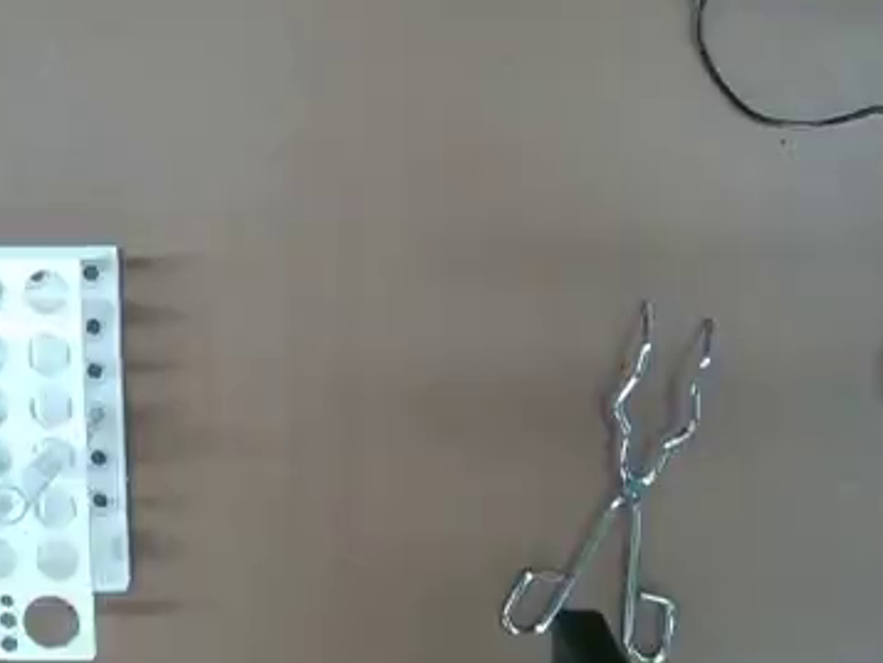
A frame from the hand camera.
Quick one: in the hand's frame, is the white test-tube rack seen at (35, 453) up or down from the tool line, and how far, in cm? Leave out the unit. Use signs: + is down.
+6.9
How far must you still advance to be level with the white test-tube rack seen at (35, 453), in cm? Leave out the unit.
34.2
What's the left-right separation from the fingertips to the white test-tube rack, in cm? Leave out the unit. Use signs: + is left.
+15.2
